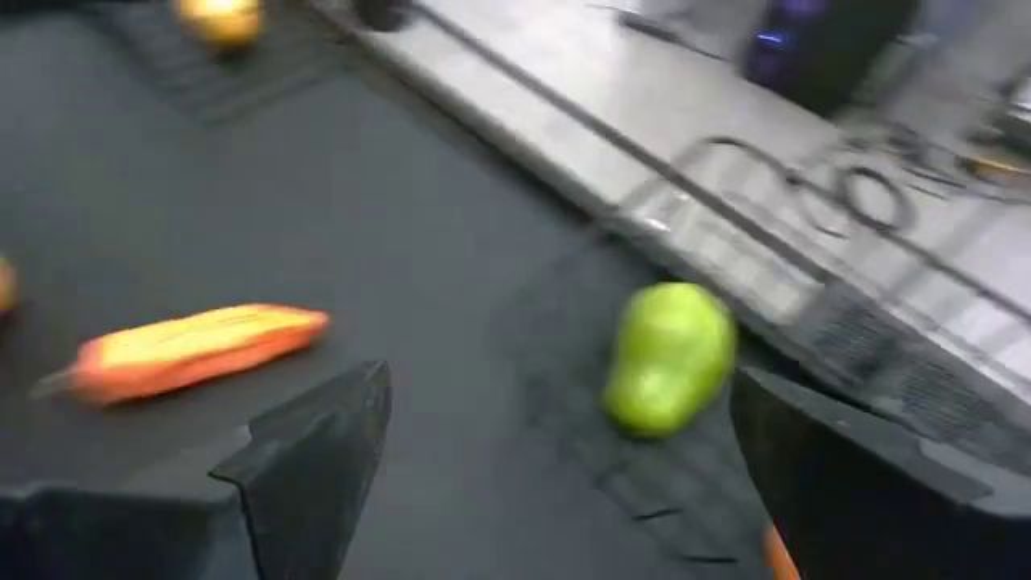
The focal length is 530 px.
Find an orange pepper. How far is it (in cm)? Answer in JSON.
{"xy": [145, 361], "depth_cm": 29.1}
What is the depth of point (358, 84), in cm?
49.8
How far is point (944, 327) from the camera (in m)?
1.573
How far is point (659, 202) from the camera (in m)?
1.669
